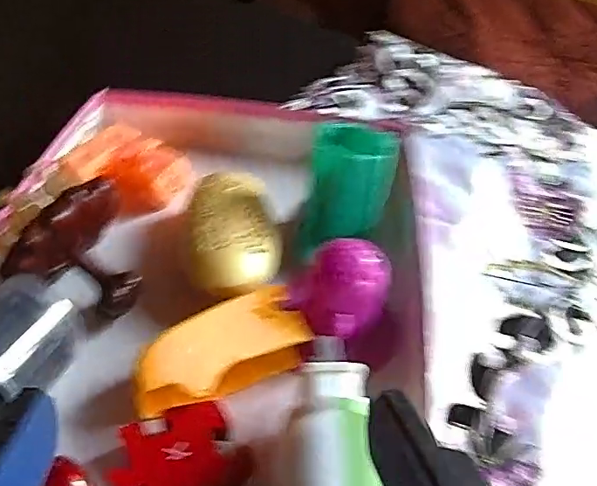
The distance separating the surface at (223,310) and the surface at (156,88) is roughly 231 mm.
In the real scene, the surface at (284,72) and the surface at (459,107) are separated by 137 mm, point to point.
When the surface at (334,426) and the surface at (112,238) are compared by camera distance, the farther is the surface at (112,238).
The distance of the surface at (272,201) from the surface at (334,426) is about 161 mm.
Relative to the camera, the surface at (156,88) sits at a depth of 369 mm.
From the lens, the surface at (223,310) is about 199 mm away.
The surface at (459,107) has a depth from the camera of 380 mm.
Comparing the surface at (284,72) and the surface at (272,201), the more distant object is the surface at (284,72).
